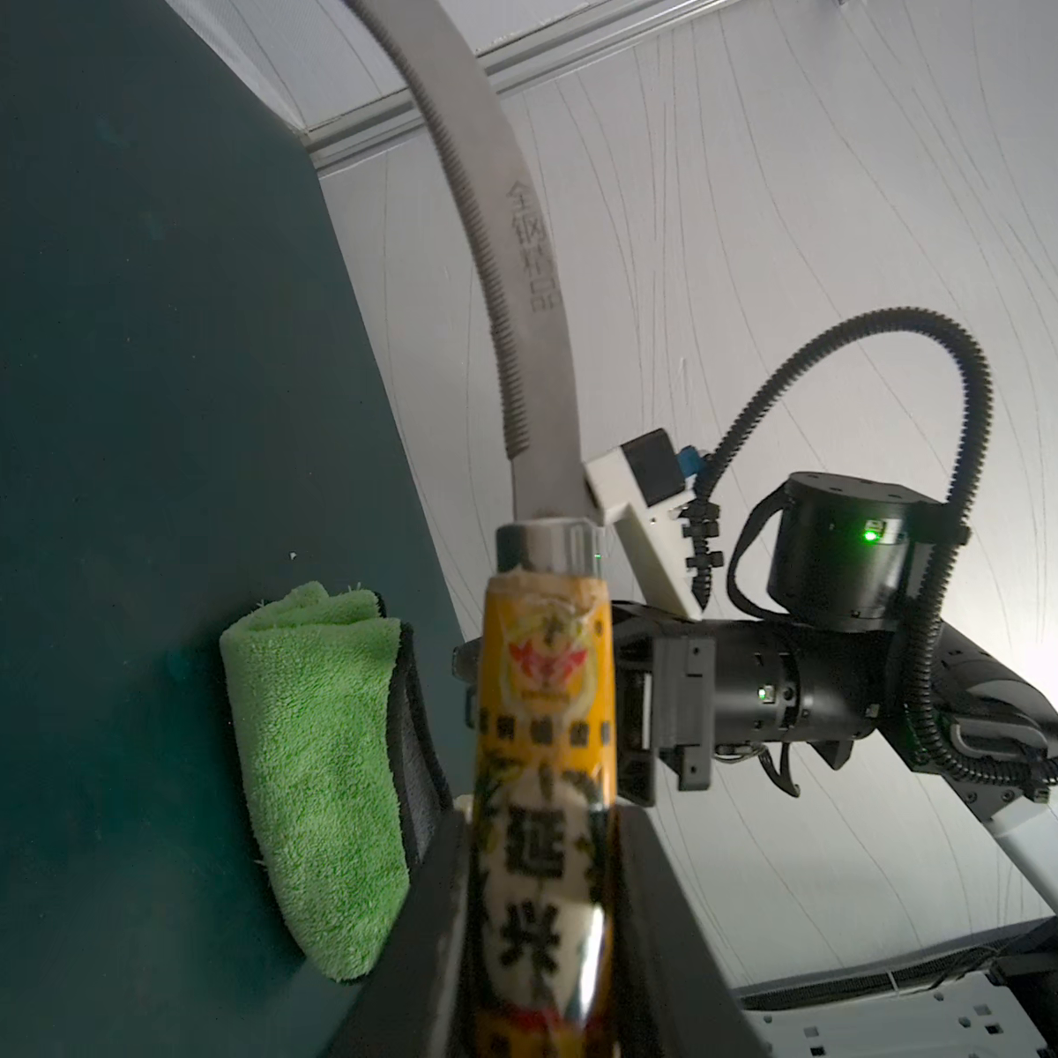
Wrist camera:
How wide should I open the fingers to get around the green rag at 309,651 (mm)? About 61 mm.
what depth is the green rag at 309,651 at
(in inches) About 10.1 in.
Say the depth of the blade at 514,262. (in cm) About 7.7 cm.
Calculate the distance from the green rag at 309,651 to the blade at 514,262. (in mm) About 220 mm.
